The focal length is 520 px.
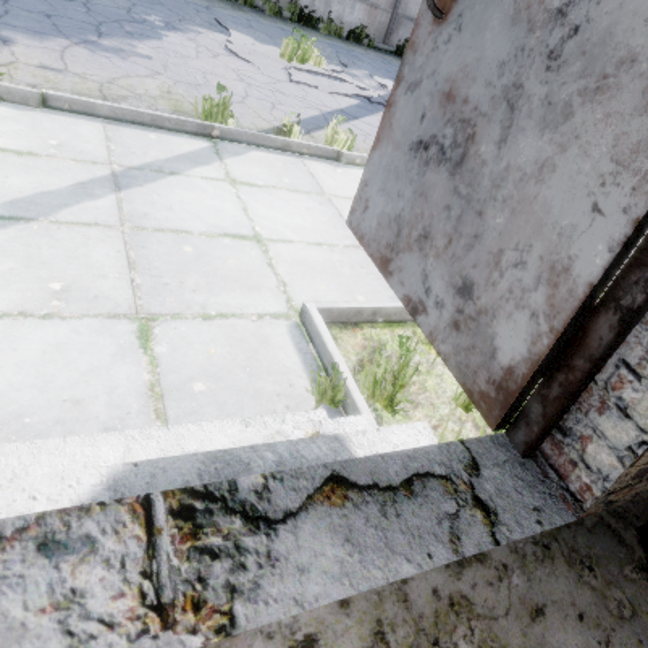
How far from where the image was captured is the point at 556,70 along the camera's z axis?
124cm

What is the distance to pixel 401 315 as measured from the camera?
395cm

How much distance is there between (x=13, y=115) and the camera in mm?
4812

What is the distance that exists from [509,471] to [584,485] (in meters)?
0.19

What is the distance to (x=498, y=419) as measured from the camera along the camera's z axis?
4.72ft

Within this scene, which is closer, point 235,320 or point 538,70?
point 538,70

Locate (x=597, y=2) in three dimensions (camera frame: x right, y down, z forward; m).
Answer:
(0.64, -0.75, 1.14)

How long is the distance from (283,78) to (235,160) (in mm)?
4019

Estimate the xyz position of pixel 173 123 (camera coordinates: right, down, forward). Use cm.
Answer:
(-149, -205, 554)

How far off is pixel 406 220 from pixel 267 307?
196 cm

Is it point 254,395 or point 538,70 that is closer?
point 538,70

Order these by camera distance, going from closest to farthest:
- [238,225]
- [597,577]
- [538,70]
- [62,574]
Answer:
1. [62,574]
2. [597,577]
3. [538,70]
4. [238,225]

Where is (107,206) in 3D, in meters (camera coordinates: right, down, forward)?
(-1.58, -0.88, 4.11)

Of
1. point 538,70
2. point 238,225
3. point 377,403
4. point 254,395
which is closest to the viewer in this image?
point 538,70

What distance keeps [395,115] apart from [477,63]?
1.46 ft

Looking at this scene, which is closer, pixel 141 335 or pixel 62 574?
pixel 62 574

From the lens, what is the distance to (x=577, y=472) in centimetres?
127

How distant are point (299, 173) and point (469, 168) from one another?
4398mm

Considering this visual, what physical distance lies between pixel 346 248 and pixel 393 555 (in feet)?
12.5

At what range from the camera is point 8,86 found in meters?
4.90

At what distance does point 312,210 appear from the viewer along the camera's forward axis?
5.09m

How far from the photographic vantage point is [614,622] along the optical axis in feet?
3.52

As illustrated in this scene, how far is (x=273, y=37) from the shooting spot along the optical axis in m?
10.7
